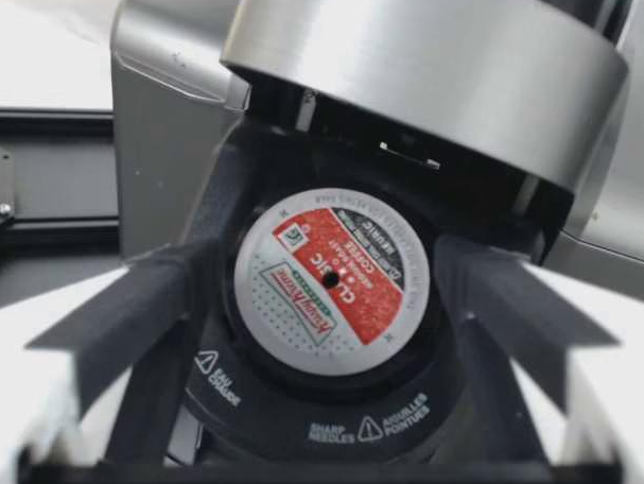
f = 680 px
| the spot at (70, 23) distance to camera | 82.1 cm |
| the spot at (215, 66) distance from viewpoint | 24.1 cm |
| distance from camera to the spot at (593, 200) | 22.8 cm |
